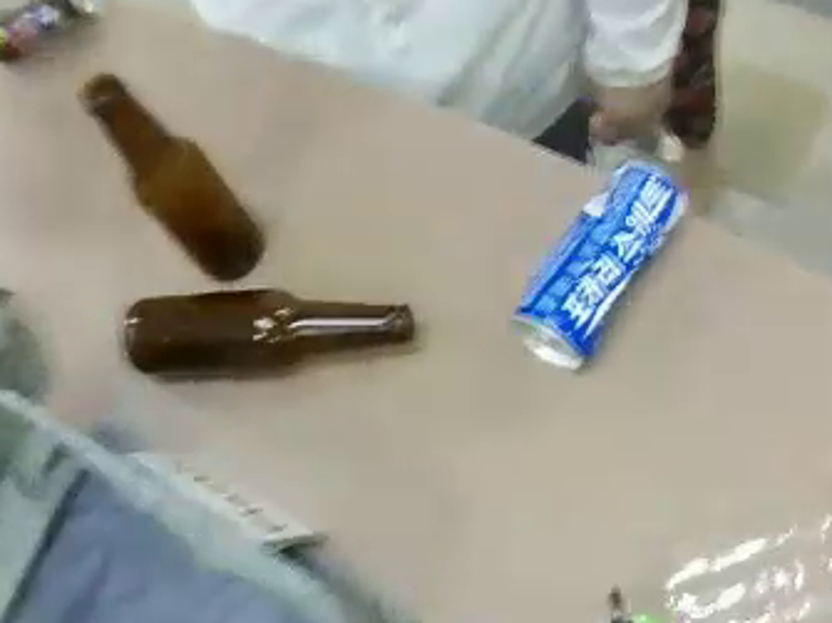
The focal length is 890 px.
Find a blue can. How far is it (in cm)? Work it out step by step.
Pixel: (627, 224)
Endpoints: (537, 356), (660, 166)
Span in the image = sqrt((660 - 537)^2 + (356 - 166)^2) = 226 px
True span ≈ 14.0 cm
Depth = focal length * true span / span in the image = 890 * 14.0 / 226 = 55.1 cm
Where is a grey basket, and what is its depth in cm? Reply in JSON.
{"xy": [40, 542], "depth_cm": 58.3}
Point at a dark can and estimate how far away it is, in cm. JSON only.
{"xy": [8, 38], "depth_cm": 78.5}
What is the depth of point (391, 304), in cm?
54.6
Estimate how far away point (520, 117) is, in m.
0.768
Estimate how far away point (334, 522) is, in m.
0.544
